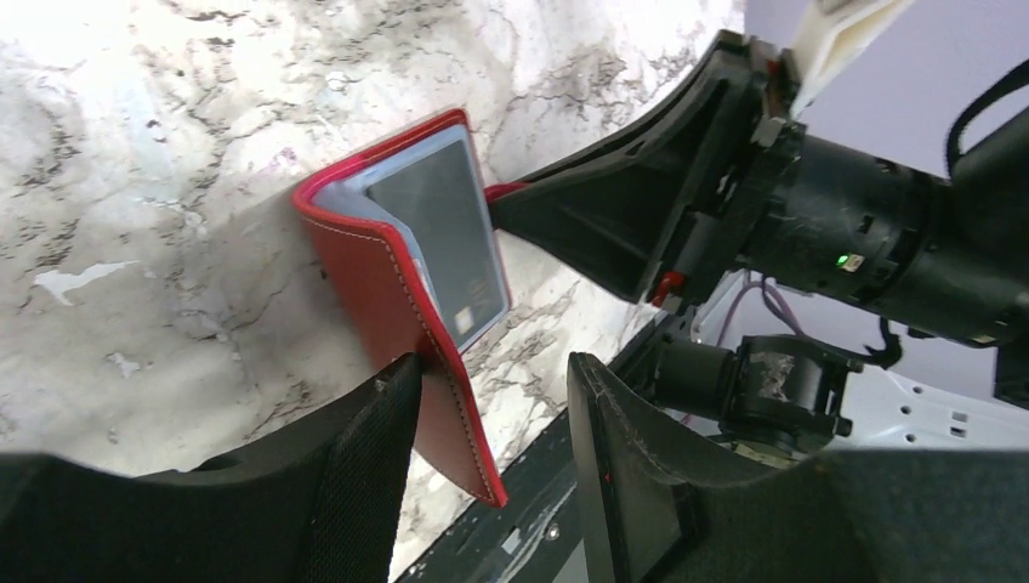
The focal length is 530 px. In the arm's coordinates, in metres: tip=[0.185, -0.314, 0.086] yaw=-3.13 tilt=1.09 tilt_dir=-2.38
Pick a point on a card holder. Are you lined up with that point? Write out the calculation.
Card holder: pixel (362, 248)
Going straight down, the gripper lands at: (363, 329)
Gap right in the picture ≈ -0.018 m
Gap up in the picture ≈ 0.032 m
Picture right, in the arm's axes = (cos(yaw), sin(yaw)) = (cos(-3.13), sin(-3.13)) = (-1.000, -0.012)
Picture up, in the arm's axes = (-sin(yaw), cos(yaw)) = (0.012, -1.000)
Move = gap right × picture right + gap up × picture up = -0.018 × (-1.000, -0.012) + 0.032 × (0.012, -1.000) = (0.018, -0.032) m
New position = tip + move = (0.185, -0.314) + (0.018, -0.032) = (0.203, -0.346) m
Length of the move = √(0.018² + (-0.032)²) = 0.037 m
Lined up (within 0.02 m)? 0.037 ≥ 0.02, so no
